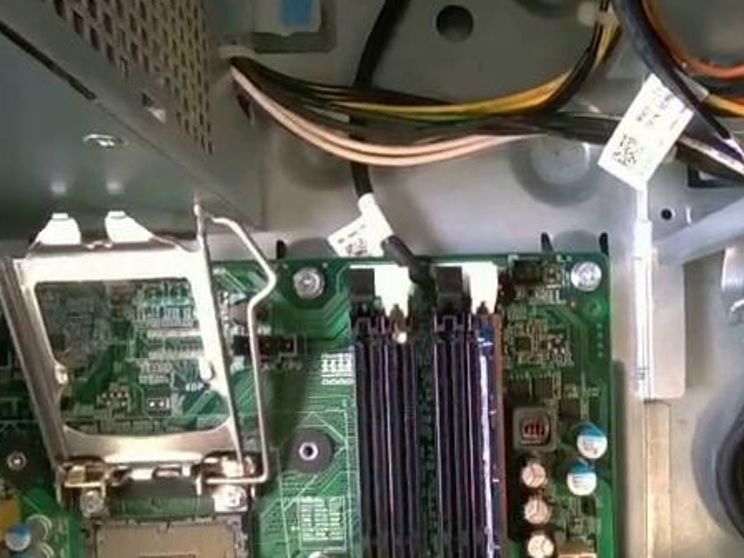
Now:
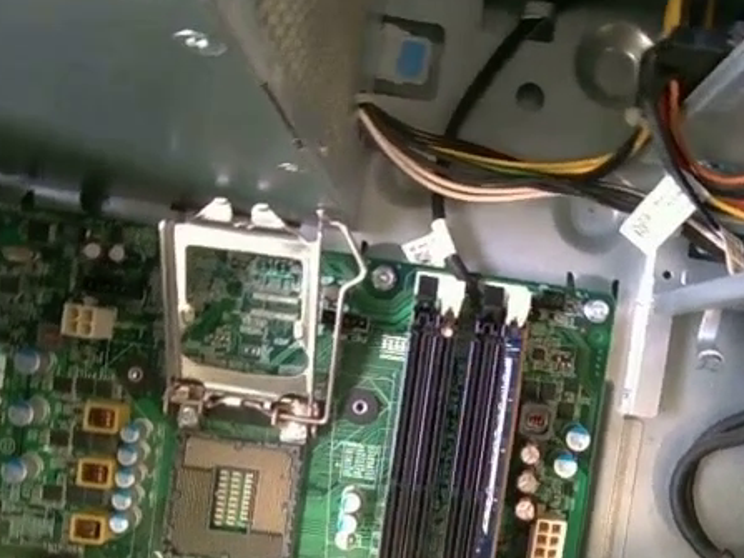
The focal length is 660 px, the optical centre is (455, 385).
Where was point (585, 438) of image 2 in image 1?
[600, 441]
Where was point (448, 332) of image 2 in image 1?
[401, 336]
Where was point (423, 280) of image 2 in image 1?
[355, 276]
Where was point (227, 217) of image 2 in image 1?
[75, 237]
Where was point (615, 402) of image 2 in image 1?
[629, 386]
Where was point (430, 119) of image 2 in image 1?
[333, 72]
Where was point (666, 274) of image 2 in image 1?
[665, 213]
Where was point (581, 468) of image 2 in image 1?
[602, 479]
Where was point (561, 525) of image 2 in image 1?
[590, 557]
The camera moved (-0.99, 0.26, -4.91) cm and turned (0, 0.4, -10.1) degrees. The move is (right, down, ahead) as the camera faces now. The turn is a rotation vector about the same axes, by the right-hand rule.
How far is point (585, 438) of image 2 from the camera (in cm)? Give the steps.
Same point in image 1: (600, 441)
Lens distortion: small
With the camera's turn undone = (600, 441) rotated by (0, -0.4, 10.1) degrees = (583, 465)
Disparity in y = 465 - 438 = 27 px
Pixels from centre = 465 - 385 = 80 px
Depth = (focal length · move down - pixels from centre · move ahead) / disparity = (660 · 0.26 - 80 · (-4.91)) / 27 = (171.6 - (-392.8)) / 27 = 564.4 / 27 = 20.9 cm
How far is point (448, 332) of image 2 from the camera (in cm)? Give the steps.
Same point in image 1: (401, 336)
Lens distortion: small
With the camera's turn undone = (401, 336) rotated by (0, -0.4, 10.1) degrees = (406, 327)
Disparity in x = 406 - 448 = -42 px
Pixels from centre = 406 - 455 = -49 px
Depth = (focal length · move right - pixels from centre · move ahead) / disparity = (660 · (-0.99) - (-49) · (-4.91)) / (-42) = (-653.4 - 240.59) / (-42) = -893.99 / (-42) = 21.3 cm
